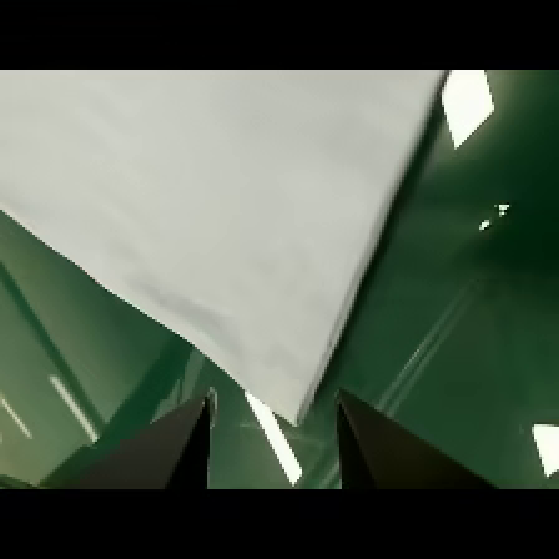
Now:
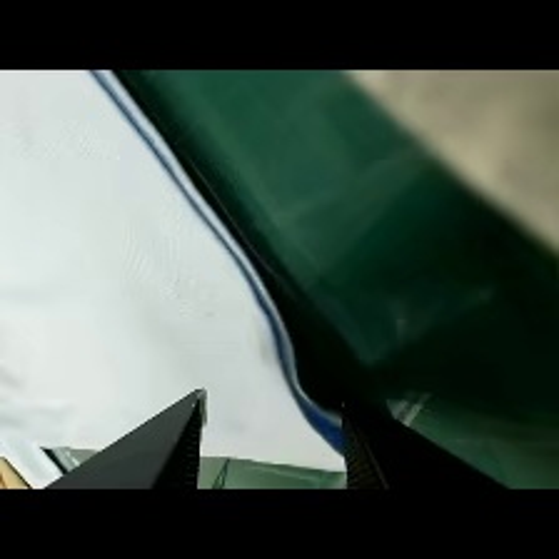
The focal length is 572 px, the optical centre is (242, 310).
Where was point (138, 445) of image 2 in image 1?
on the gripper
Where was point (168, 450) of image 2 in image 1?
on the gripper
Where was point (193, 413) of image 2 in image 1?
on the gripper
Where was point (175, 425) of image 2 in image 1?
on the gripper
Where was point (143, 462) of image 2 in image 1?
on the gripper
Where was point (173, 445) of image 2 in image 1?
on the gripper
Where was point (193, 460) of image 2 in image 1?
on the gripper
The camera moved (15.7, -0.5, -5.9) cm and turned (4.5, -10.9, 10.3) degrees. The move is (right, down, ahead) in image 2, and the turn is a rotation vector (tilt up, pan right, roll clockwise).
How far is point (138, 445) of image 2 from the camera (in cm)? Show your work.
Match in image 1: it moves with the camera, so can't triangulate
Estimated depth ≈ 12.8 cm
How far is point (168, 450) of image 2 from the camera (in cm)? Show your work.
Match in image 1: it moves with the camera, so can't triangulate
Estimated depth ≈ 13.0 cm
